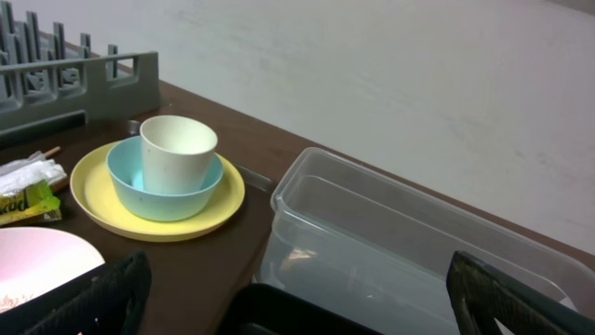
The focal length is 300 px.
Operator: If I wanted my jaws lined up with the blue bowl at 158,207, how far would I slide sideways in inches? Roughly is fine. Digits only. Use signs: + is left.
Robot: +5
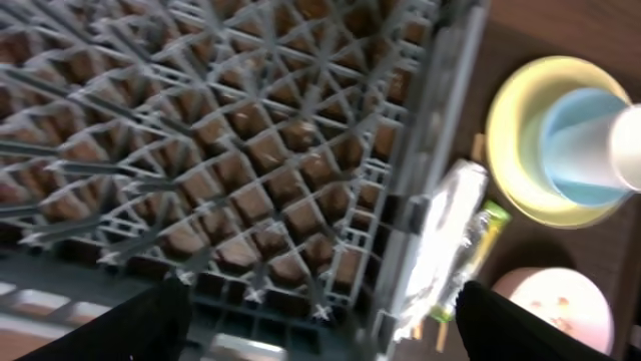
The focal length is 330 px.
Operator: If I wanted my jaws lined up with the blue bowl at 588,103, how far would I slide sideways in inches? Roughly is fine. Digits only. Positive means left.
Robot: -11
